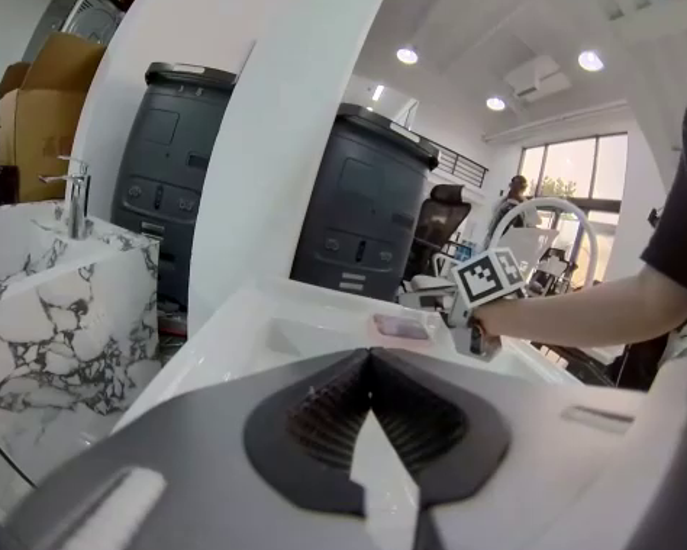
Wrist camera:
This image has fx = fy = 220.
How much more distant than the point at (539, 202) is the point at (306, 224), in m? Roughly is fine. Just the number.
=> 0.42
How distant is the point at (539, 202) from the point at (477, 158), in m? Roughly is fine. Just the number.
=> 6.85
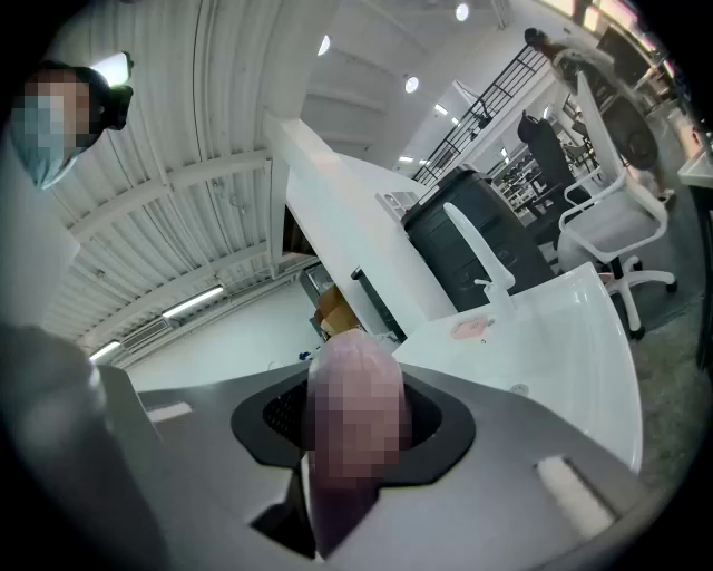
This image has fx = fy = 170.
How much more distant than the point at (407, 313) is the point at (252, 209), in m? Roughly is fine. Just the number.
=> 1.16
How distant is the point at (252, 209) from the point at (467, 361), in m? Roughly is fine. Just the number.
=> 2.66
